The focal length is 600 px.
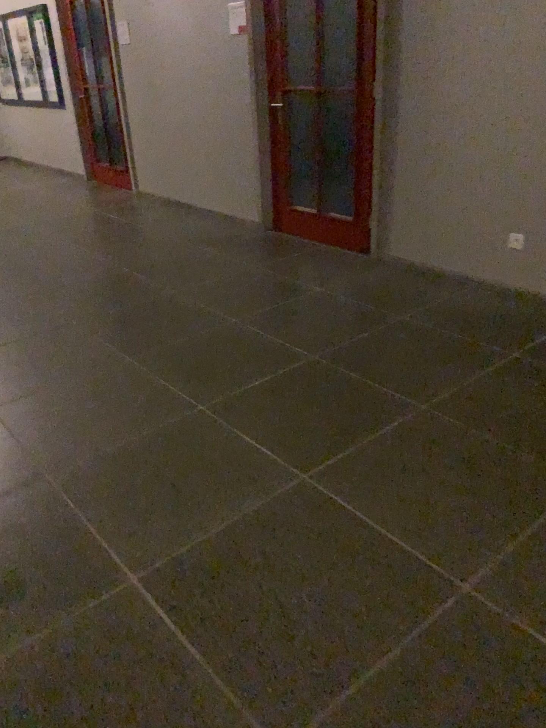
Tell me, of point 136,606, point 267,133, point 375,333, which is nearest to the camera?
point 136,606

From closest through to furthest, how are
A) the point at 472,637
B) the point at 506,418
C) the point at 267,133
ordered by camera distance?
1. the point at 472,637
2. the point at 506,418
3. the point at 267,133

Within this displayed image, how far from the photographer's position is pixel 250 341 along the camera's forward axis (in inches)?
127

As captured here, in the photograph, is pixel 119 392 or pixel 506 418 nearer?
pixel 506 418

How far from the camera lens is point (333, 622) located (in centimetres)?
162

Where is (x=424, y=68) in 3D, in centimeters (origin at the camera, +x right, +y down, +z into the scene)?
(90, -170, 357)

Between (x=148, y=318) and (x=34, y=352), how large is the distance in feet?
2.20

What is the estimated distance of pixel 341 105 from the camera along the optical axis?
4.32m

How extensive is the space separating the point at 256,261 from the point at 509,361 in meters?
2.14

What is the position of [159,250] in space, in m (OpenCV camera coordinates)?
(-0.89, -0.84, 4.79)

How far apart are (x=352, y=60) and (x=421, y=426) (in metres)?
2.75

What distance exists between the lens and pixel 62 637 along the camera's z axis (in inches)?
63.8

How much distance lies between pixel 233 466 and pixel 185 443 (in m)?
0.26

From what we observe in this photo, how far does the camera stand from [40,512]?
2.09 m

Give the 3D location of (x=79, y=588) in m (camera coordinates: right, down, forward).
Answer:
(-0.56, 0.68, 1.77)

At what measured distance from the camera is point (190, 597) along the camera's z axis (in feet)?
5.66

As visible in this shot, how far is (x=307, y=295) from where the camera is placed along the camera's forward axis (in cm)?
379

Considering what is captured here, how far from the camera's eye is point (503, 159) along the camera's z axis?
3373 millimetres

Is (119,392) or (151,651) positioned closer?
(151,651)

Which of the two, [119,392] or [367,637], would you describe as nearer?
[367,637]

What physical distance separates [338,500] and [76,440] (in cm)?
112

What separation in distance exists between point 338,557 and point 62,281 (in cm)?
321

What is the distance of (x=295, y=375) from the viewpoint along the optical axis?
2.87 metres
